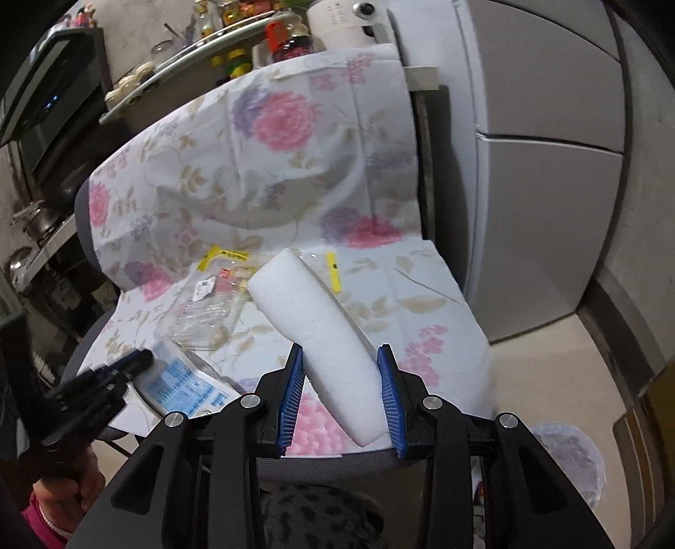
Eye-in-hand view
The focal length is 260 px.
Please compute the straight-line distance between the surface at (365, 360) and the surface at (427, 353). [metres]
Around 0.151 m, point to point.
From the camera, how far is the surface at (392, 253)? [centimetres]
39.1 cm, roughly.
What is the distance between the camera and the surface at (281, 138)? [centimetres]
The depth is 36.8 cm.
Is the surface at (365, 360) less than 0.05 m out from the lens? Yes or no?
no
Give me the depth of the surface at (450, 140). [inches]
Roughly 18.3 in.
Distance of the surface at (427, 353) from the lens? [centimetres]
I'd estimate 23.9 cm.
